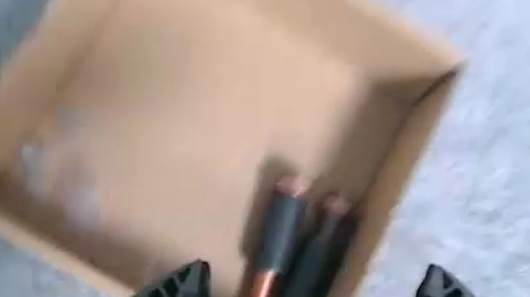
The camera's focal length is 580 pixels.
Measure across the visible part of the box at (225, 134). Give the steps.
Real span: about 15.8 cm
Opposite edges: (33, 28), (388, 225)
Span in pixels = sqrt((388 - 33)^2 + (225 - 28)^2) = 406 px
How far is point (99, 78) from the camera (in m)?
0.274
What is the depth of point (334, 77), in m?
0.290
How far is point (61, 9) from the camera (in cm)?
23.7
